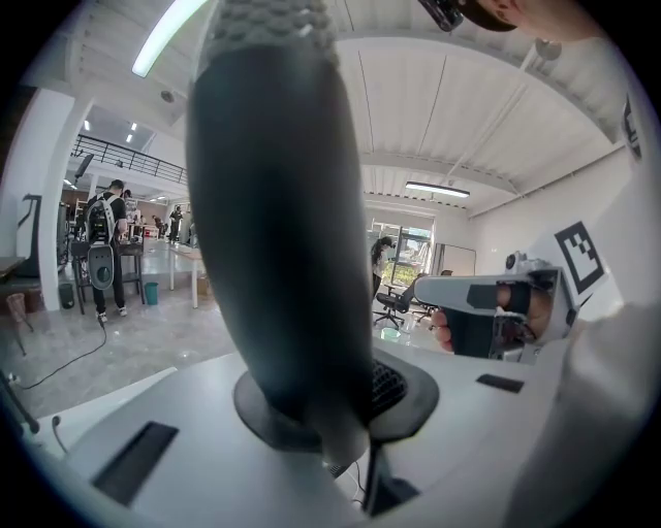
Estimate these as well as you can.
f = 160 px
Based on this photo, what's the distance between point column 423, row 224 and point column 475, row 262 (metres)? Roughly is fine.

1.8 m

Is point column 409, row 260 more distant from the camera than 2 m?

yes

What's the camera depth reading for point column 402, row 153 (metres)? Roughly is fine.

2.1 m

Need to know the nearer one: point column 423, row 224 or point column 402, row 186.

point column 402, row 186

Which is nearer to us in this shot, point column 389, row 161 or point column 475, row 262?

point column 389, row 161

